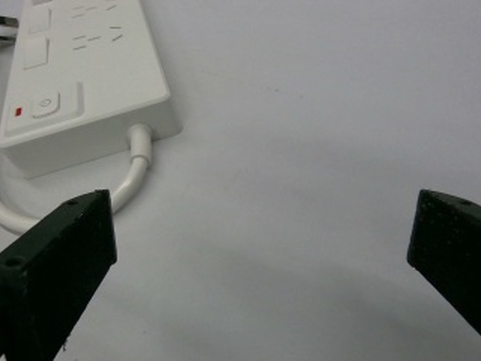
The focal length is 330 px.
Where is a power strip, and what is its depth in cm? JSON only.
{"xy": [89, 89], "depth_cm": 17.1}
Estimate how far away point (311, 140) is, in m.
0.165
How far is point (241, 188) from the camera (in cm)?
15.2
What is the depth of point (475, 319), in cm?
7.4
